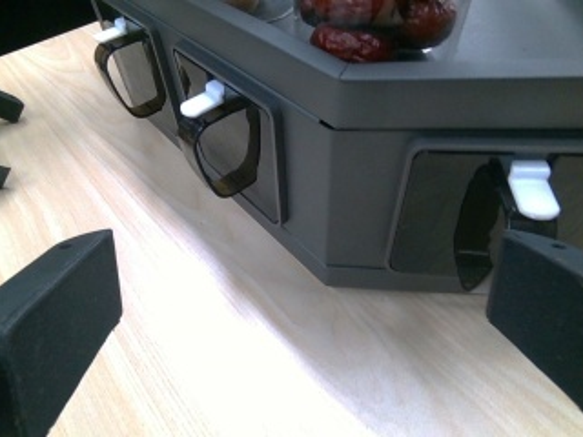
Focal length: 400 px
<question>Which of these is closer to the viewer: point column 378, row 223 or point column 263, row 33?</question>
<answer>point column 263, row 33</answer>
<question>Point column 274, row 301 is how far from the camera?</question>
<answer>9.0 inches</answer>
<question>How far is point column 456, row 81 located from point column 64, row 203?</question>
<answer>10.6 inches</answer>
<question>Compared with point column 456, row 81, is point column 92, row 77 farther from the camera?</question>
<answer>yes</answer>
